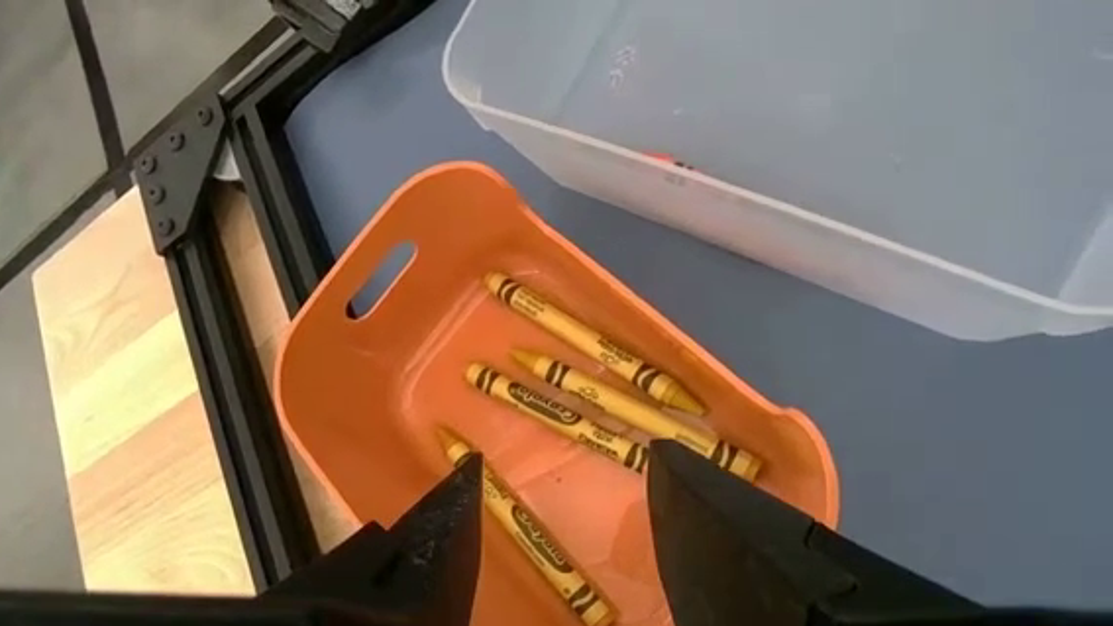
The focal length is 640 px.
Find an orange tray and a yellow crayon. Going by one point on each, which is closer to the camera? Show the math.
Orange tray: pixel (370, 375), depth ≈ 23.9 cm
Yellow crayon: pixel (648, 379), depth ≈ 21.0 cm
Depths: 21.0 < 23.9
Closer to the camera: yellow crayon
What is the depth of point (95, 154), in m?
1.882
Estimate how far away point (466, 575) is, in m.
0.082
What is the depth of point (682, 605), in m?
0.088
